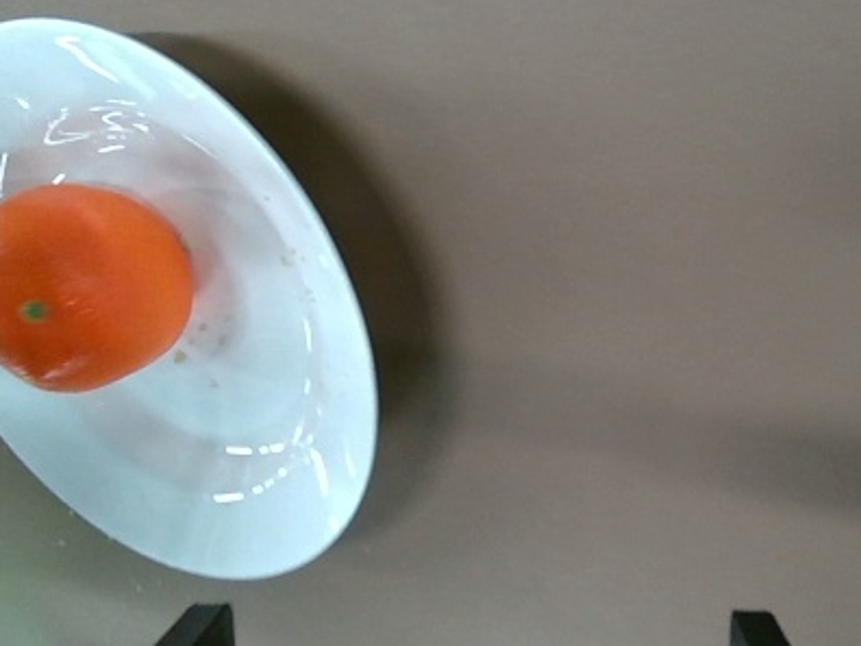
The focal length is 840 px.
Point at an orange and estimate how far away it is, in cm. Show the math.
Pixel: (72, 286)
Endpoints: (17, 376), (136, 198)
Size in pixels = √((136 - 17)² + (376 - 198)²) = 214 px
Real size ≈ 7.3 cm
Distance = focal length · real size / size in pixels = 840 · 7.3 / 214 = 28.7 cm
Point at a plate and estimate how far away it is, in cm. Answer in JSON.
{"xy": [279, 449], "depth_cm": 32.7}
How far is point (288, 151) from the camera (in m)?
0.289
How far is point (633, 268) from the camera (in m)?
0.256
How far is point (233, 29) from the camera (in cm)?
27.9
